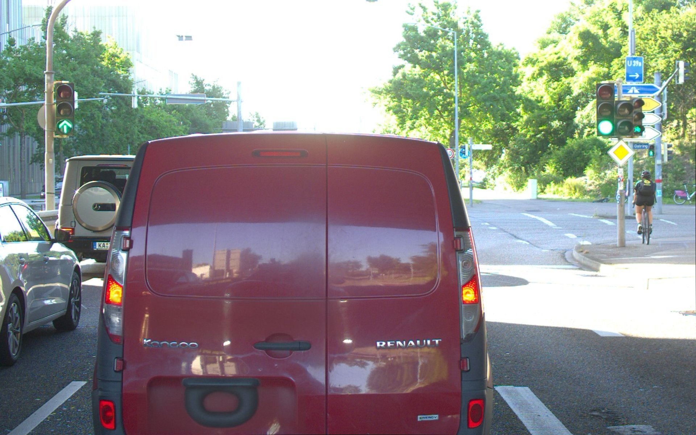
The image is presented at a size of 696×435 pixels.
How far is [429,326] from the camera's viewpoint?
5.13m

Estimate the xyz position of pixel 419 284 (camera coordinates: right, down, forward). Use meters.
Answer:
(0.30, 0.29, 5.14)

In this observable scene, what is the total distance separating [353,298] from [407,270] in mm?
253

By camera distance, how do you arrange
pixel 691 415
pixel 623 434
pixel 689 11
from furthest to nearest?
pixel 689 11, pixel 691 415, pixel 623 434

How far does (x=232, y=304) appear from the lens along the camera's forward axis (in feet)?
16.7

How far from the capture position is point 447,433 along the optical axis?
517 cm

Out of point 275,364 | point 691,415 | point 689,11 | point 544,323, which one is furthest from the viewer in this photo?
point 689,11

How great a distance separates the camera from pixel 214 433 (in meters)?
5.09

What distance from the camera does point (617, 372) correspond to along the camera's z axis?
10.4m

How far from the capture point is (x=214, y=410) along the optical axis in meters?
5.11

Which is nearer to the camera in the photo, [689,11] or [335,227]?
[335,227]

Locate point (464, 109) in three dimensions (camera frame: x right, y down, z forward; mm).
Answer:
(7053, -6118, 73890)

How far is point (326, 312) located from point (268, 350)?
11.0 inches

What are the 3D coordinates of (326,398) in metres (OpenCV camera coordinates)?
(-0.08, 0.75, 5.10)

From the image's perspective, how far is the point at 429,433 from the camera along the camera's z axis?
5.19m

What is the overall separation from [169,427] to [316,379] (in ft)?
2.11

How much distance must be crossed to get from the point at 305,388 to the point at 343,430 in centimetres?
24

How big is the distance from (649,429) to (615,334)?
5017 mm

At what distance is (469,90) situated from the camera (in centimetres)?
7611

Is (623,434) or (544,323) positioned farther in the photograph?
(544,323)

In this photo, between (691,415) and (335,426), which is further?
(691,415)

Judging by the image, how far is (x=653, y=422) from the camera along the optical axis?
27.1 feet

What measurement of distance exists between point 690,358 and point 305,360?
696 centimetres
